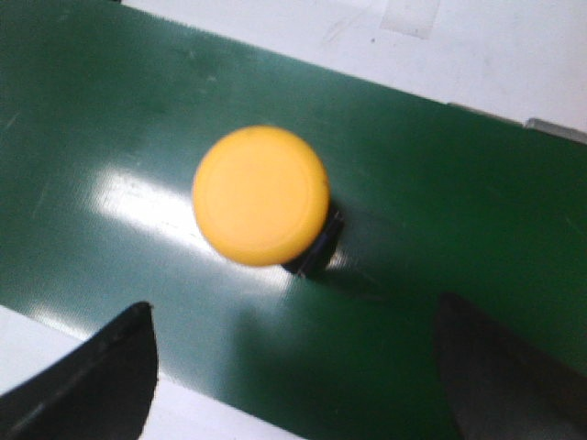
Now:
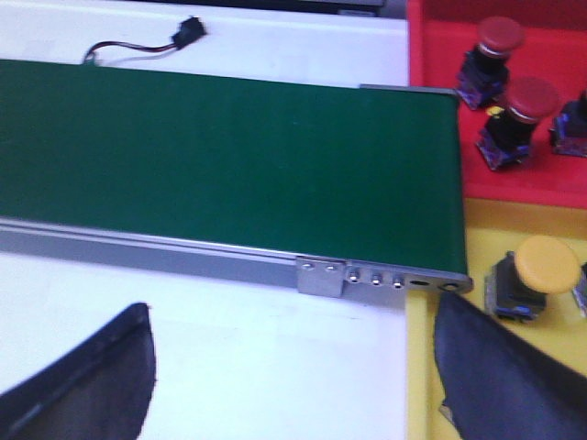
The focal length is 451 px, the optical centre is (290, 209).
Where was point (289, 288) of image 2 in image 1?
hidden
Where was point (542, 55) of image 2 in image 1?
out of view
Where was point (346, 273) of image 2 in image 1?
out of view
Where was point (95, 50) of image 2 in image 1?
out of view
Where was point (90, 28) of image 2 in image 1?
out of view
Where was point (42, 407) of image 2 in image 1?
on the gripper
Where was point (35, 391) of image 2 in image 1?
on the gripper
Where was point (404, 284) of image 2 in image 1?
out of view
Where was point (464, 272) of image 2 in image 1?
out of view
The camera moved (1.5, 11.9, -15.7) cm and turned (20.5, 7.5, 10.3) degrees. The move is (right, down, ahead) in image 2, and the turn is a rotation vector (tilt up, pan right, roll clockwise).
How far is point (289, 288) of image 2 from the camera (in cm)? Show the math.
In image 1: hidden, so can't triangulate
Depth ≈ 35.9 cm
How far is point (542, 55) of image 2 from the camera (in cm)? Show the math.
In image 1: out of view, so can't triangulate
Depth ≈ 46.8 cm
